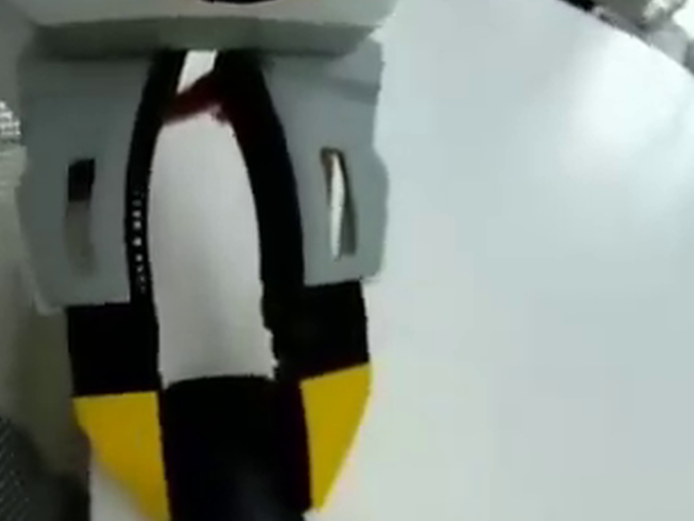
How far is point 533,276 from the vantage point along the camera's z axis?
0.762ft

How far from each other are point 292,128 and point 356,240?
0.031 metres

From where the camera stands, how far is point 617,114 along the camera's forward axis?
433 mm

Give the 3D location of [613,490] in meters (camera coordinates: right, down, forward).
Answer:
(0.122, 0.093, 0.171)

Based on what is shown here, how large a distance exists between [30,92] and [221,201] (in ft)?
0.396

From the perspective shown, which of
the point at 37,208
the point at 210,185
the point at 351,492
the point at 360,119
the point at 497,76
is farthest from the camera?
the point at 497,76

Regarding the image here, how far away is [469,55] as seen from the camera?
1.270 ft

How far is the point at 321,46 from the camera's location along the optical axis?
0.102 m

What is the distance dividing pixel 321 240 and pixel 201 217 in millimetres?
97

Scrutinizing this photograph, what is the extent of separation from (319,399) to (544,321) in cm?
14.0

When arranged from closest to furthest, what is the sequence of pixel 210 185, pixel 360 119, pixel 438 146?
pixel 360 119, pixel 210 185, pixel 438 146

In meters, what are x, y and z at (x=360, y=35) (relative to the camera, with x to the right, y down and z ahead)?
(0.005, -0.049, 0.098)

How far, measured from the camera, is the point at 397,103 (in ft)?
0.967

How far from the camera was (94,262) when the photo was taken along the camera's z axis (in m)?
0.098

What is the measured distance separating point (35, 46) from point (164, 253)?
0.357 ft

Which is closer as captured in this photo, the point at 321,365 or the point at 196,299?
the point at 321,365

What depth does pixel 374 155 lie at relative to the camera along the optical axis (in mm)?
119

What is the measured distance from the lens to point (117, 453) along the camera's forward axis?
10.2 centimetres

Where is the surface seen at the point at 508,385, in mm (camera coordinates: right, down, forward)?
(68, 49, 188)

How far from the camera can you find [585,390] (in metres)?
0.200

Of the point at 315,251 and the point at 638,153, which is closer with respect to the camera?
the point at 315,251

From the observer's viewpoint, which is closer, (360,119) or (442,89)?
(360,119)

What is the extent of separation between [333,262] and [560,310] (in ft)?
0.511
